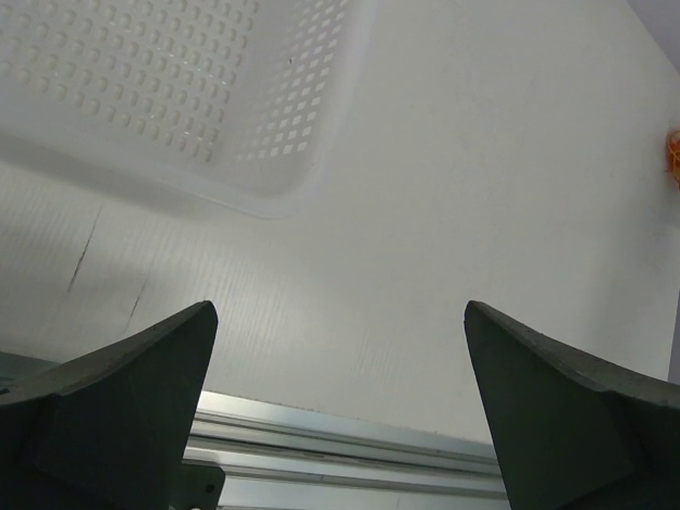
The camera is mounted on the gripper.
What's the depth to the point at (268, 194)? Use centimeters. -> 23.7cm
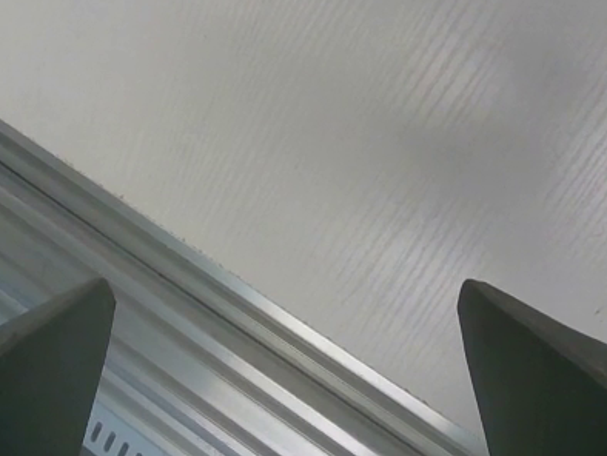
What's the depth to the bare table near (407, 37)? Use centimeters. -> 27.1cm
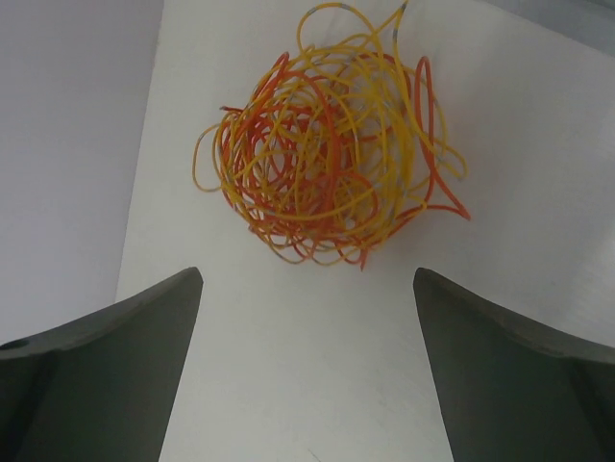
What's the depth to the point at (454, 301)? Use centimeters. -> 11.1cm
